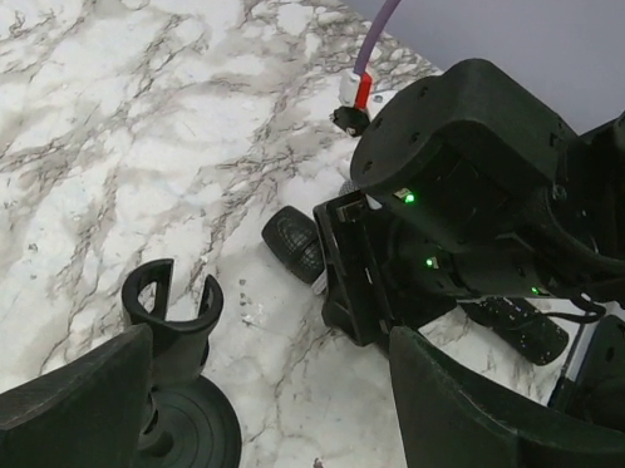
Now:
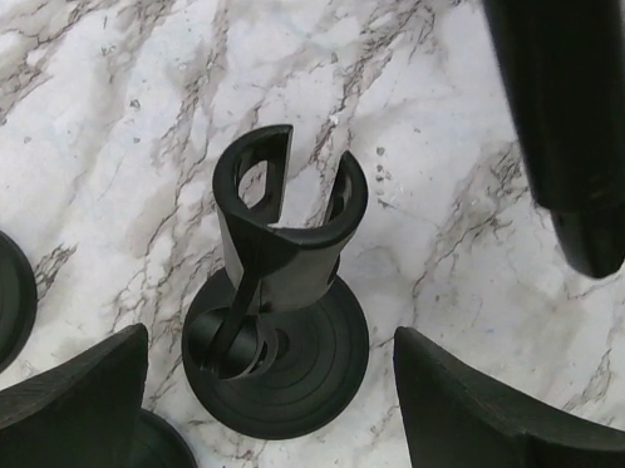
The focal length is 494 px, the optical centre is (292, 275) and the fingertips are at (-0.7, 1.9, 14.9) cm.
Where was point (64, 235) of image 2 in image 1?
out of view
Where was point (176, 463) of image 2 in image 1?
out of view
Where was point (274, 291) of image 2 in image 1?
[161, 371]
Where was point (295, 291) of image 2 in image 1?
[177, 371]
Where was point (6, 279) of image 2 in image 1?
out of view
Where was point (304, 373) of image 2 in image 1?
[186, 467]
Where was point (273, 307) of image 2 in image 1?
[160, 387]
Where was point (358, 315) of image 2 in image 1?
[230, 414]
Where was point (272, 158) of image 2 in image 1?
[161, 280]
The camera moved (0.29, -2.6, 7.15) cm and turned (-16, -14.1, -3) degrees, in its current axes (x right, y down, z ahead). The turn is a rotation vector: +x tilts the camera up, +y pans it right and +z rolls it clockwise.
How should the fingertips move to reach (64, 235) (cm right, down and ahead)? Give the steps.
Match in image 1: out of view, so can't triangulate
Depth ≈ 31.6 cm
Right of the camera = (x - centre x) · depth / focal length = (64 - 292) · 31.6 / 494 = -14.6 cm
Down from the camera = (y - centre y) · depth / focal length = (235 - 275) · 31.6 / 494 = -2.6 cm
From the fingertips = (right, down, depth) - fingertips = (-14.6, -2.6, 31.6) - (-0.7, 1.9, 14.9) = (-13.9, -4.5, 16.7) cm
Between the fingers? no
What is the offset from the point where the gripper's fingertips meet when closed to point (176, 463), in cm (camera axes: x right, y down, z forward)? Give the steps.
Match in image 1: out of view, so can't triangulate
Depth ≈ 28.4 cm
Right of the camera ≈ -6.8 cm
Down from the camera ≈ 10.9 cm
From the fingertips = (right, down, depth) - fingertips = (-6.8, 10.9, 28.4) - (-0.7, 1.9, 14.9) = (-6.1, 9.0, 13.5) cm
Between the fingers? no
